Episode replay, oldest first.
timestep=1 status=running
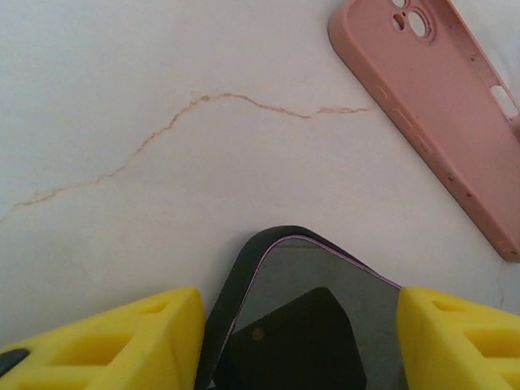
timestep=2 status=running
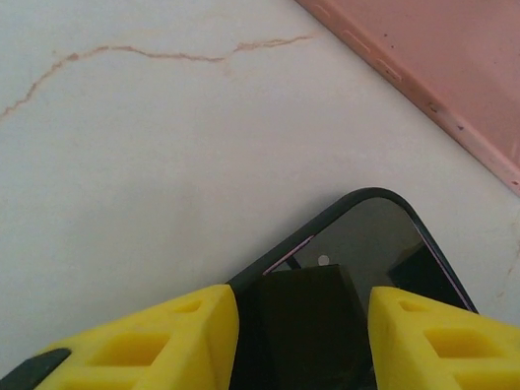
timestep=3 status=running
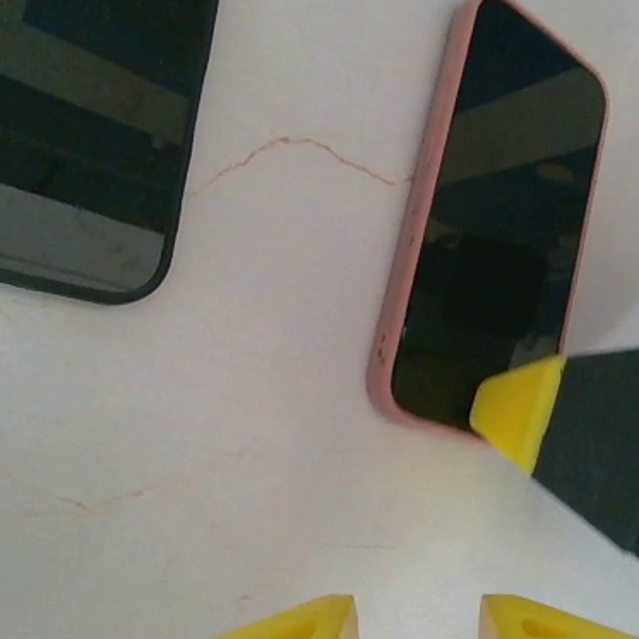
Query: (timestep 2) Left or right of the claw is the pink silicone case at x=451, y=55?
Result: Right.
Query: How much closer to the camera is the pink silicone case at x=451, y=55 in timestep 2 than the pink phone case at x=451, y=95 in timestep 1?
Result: 4.6 centimeters.
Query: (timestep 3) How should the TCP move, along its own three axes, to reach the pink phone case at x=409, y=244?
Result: Left 0.2 centimeters, up 1.8 centimeters, forward 13.8 centimeters.
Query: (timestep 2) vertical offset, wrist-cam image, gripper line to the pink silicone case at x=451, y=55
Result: Up 4.6 centimeters.
